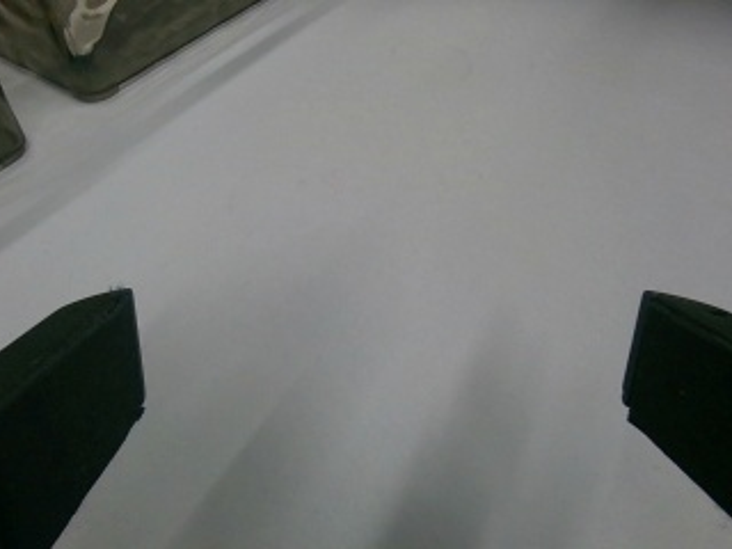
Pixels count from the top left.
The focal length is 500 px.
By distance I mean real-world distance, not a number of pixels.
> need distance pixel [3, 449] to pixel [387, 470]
About 0.092 meters.
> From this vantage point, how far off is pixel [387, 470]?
About 0.127 meters.
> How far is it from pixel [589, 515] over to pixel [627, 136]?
About 0.170 meters.
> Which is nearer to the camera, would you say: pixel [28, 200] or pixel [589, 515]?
Pixel [589, 515].
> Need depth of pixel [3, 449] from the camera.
About 0.053 meters.
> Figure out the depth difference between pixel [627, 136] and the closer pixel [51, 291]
About 0.084 meters.
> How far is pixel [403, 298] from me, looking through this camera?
About 0.160 meters.
